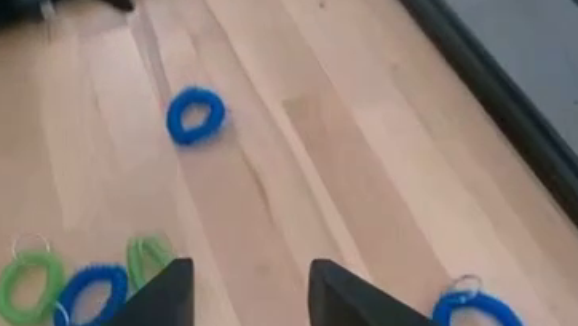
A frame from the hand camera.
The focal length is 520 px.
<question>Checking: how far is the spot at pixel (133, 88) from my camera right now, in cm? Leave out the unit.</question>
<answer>43.9</answer>
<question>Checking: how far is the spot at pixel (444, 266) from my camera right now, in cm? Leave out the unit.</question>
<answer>36.8</answer>
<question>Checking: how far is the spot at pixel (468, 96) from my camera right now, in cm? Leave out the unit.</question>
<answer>46.6</answer>
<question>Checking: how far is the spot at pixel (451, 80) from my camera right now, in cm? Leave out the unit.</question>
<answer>47.6</answer>
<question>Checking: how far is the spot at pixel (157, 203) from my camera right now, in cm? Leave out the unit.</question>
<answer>37.4</answer>
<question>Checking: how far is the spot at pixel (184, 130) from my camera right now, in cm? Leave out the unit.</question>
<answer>40.6</answer>
